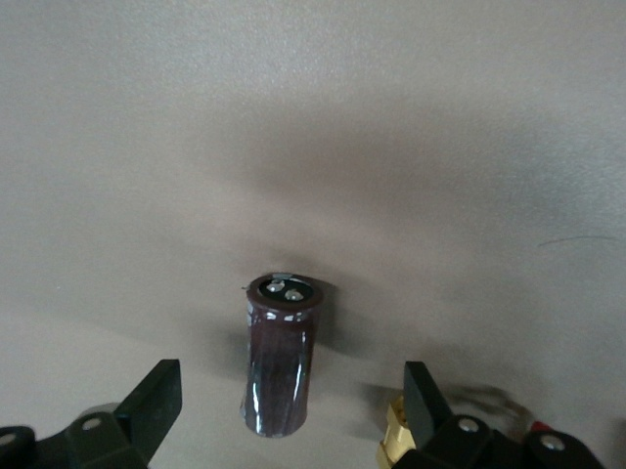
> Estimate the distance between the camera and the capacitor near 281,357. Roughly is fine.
Approx. 143 millimetres.
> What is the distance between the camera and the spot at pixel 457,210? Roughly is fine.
Approx. 146 millimetres.
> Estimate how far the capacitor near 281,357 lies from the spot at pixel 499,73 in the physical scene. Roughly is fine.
Approx. 128 millimetres.
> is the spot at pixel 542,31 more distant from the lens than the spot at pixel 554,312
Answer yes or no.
No.
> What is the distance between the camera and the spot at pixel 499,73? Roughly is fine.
Approx. 130 millimetres.
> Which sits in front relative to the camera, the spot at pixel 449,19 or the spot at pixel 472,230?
The spot at pixel 449,19.
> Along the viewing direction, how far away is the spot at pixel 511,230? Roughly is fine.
Approx. 147 millimetres.
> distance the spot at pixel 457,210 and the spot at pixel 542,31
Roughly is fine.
Approx. 65 millimetres.
